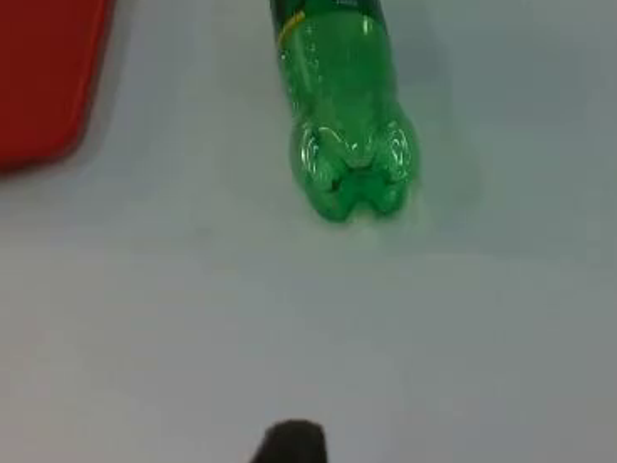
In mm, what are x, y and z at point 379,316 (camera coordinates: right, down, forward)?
(33, 39, 471)

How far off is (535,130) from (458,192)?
0.060m

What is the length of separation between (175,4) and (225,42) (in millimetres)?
50

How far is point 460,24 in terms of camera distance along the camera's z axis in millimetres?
594

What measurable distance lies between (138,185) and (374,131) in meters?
0.133

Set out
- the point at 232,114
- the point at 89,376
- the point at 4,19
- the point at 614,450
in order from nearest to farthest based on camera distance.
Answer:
the point at 614,450, the point at 89,376, the point at 232,114, the point at 4,19

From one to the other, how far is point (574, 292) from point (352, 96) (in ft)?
0.465

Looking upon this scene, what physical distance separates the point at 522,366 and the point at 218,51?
10.44 inches

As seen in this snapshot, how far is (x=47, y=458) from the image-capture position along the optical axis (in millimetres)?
443

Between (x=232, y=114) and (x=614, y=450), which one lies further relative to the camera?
(x=232, y=114)

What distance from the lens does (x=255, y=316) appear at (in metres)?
0.477

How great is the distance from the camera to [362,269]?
48.8 cm

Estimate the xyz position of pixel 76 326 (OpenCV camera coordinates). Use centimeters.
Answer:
(-10.7, 4.4, 48.4)

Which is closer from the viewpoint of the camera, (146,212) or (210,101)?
(146,212)

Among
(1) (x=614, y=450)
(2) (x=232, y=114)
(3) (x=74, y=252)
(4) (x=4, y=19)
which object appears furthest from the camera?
(4) (x=4, y=19)

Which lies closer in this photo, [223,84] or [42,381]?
[42,381]

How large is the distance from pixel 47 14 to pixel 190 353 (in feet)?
0.858

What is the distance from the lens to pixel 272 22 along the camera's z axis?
0.560 meters

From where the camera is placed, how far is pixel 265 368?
45.9cm

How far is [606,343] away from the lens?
1.477 feet

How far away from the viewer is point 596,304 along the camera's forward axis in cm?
46.3

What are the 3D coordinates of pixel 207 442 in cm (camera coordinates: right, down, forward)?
(-4.3, 8.9, 43.9)

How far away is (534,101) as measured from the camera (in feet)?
1.799
